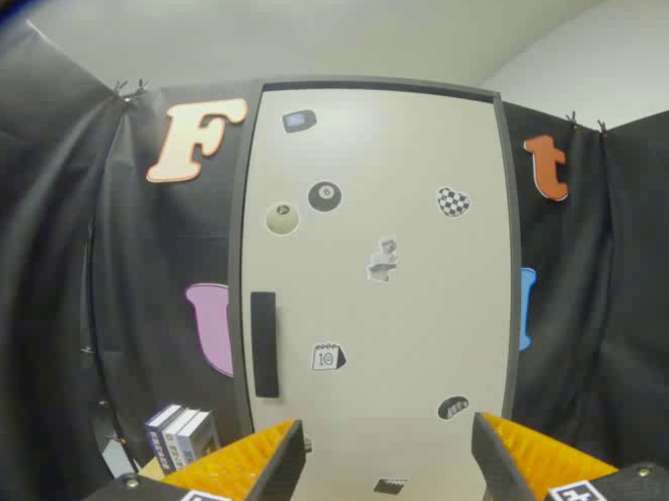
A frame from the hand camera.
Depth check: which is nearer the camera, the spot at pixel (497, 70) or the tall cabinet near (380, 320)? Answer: the tall cabinet near (380, 320)
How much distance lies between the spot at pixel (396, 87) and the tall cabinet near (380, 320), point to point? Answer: 37 centimetres
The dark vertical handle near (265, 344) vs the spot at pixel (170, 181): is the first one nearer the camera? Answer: yes
